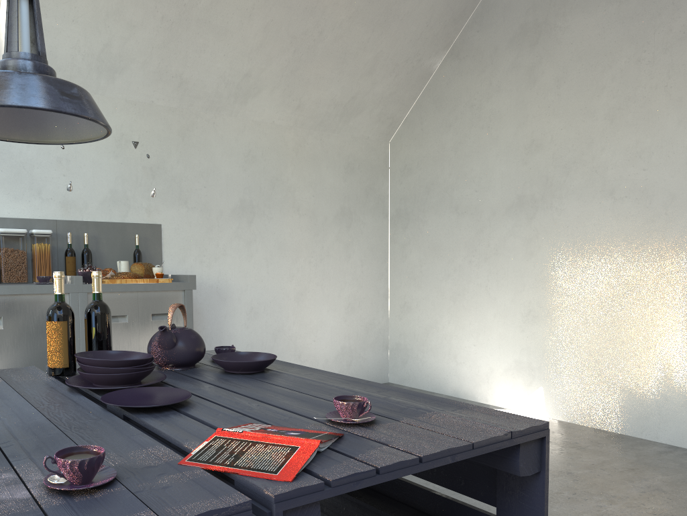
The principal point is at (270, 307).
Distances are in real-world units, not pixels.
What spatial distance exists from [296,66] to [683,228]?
2896mm

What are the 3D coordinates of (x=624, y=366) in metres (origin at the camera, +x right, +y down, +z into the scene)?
(2.41, 0.40, 4.01)

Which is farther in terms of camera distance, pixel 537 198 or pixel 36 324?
pixel 537 198

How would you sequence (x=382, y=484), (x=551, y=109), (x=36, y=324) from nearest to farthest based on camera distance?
1. (x=382, y=484)
2. (x=36, y=324)
3. (x=551, y=109)

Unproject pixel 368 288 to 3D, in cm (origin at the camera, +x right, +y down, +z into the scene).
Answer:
(94, -19, 566)

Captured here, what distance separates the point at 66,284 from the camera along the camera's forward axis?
3.55 metres

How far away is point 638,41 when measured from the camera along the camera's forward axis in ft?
12.6

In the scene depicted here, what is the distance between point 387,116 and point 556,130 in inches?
61.8

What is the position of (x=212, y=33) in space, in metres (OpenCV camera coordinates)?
(-0.39, -1.92, 4.10)

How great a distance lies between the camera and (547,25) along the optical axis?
4.34m

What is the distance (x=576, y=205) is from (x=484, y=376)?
156 cm

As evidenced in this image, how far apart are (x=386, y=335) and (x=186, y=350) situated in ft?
13.3

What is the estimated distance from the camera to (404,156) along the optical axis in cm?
556

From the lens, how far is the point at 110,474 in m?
0.99

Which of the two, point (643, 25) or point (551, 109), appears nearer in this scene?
point (643, 25)

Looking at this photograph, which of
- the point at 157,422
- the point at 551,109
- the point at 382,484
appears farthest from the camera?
the point at 551,109

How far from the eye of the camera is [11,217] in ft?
12.6

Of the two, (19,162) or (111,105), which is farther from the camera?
(111,105)

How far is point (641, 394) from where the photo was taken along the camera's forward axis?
393 cm

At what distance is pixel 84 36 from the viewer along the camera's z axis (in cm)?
377

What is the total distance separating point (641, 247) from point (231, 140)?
9.99 feet

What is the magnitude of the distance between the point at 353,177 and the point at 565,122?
1841 mm

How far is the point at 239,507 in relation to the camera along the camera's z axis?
0.89m
